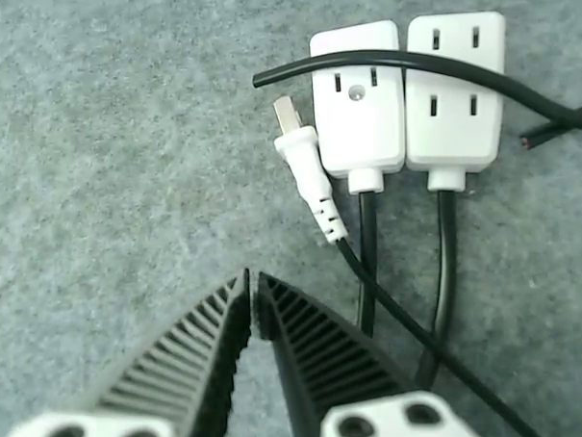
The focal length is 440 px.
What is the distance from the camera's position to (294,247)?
145 mm

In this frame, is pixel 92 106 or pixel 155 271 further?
pixel 92 106

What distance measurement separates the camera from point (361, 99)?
0.132 meters

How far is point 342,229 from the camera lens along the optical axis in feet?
0.433

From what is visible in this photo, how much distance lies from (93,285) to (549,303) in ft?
0.484

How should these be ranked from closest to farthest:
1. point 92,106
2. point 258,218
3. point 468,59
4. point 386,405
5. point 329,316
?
point 386,405 → point 329,316 → point 468,59 → point 258,218 → point 92,106

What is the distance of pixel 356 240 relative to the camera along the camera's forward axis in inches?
5.58

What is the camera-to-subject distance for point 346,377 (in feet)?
0.286

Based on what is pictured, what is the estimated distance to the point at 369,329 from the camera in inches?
5.22

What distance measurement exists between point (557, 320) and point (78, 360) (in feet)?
0.501

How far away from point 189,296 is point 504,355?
99 mm

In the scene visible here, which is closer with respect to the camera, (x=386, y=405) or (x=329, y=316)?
(x=386, y=405)

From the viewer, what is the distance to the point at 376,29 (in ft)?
0.435

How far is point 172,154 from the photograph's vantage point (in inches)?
6.36

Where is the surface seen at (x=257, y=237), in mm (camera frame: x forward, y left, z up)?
(148, 11, -6)

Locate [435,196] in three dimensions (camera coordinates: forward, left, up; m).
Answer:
(0.139, -0.046, 0.007)

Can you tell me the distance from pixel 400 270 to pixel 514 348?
0.125ft
